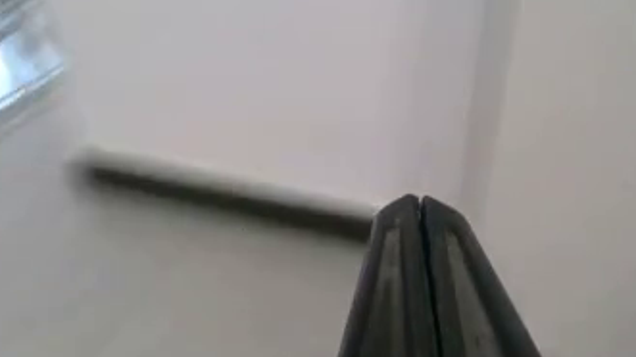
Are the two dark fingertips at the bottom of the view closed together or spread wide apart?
They are closed together.
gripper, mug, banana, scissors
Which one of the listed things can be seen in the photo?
Gripper
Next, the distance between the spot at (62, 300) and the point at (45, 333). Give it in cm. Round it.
about 4 centimetres
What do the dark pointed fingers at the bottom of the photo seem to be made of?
Black plastic or rubber
